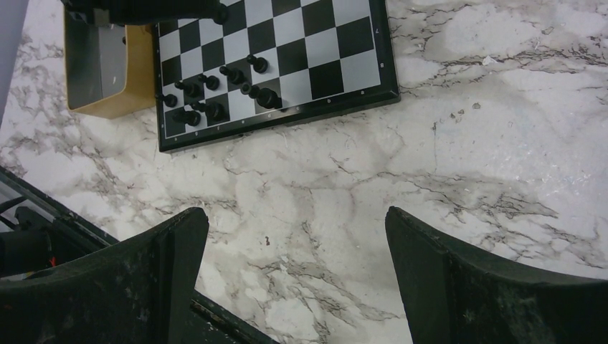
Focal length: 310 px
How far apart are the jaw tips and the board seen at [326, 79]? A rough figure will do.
178 mm, roughly.
